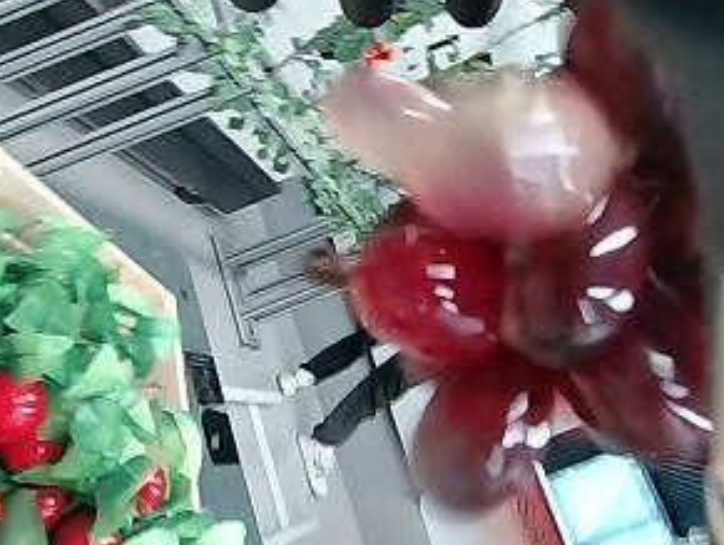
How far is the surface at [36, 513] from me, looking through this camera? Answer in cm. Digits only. 53.1
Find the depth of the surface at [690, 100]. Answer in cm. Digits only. 6.6
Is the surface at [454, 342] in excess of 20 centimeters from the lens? No.
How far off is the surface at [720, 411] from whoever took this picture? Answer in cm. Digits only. 9.0
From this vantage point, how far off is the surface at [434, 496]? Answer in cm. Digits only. 13.0
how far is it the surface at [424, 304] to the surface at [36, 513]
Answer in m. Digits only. 0.486
